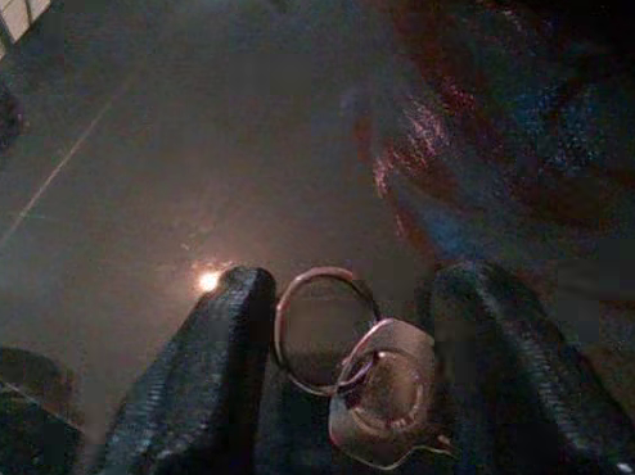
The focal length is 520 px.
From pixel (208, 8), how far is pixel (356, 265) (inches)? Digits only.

3.9

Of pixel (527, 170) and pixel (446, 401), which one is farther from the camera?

pixel (527, 170)

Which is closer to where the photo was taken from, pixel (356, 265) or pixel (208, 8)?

pixel (356, 265)

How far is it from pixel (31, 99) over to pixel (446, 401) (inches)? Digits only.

5.4

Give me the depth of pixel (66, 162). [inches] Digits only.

5.4

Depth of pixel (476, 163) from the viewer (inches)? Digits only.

5.3

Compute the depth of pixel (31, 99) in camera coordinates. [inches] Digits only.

5.8

